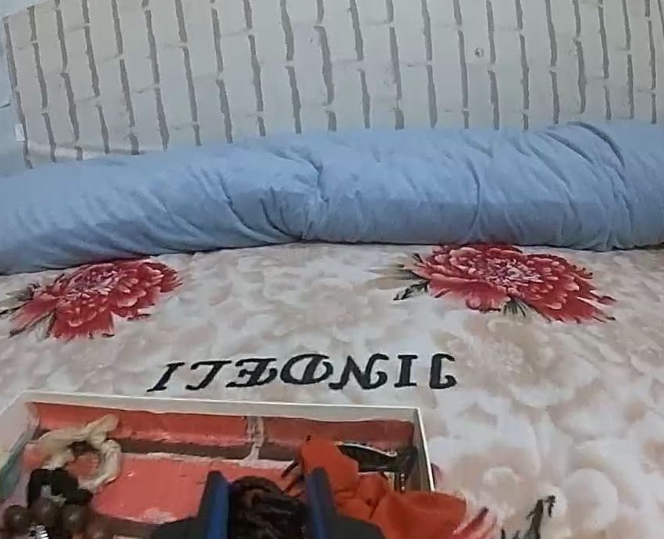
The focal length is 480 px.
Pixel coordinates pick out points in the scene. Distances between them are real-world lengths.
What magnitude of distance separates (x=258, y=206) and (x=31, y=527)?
22.82 inches

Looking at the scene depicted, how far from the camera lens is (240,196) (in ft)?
2.428

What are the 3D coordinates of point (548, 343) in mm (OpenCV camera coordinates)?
(219, 65, 449)

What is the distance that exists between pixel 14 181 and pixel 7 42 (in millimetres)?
514

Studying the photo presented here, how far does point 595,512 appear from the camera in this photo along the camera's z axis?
0.845ft

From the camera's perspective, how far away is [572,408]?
357mm

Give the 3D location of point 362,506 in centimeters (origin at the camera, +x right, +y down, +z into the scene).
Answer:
(1.8, 11.4, 21.7)

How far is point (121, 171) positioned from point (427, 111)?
0.697 meters

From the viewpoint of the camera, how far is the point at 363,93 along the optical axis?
1.090 meters

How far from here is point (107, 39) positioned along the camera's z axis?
102.2 cm

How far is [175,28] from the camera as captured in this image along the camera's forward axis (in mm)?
1024

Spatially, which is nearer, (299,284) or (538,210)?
(299,284)

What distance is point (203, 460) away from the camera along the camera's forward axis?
1.045 ft

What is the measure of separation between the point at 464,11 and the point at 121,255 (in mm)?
935

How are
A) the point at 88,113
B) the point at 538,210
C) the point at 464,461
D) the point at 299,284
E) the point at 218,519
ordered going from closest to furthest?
the point at 218,519
the point at 464,461
the point at 299,284
the point at 538,210
the point at 88,113

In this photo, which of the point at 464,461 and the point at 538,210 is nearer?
the point at 464,461

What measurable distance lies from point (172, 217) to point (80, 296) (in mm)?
202

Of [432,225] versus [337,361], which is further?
[432,225]

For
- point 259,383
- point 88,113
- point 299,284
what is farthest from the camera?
point 88,113

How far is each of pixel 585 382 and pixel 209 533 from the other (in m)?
0.401

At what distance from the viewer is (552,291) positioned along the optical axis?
57.3 cm

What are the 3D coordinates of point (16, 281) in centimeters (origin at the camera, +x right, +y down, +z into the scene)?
(-53.9, 0.1, 70.9)

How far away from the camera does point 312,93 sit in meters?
1.089
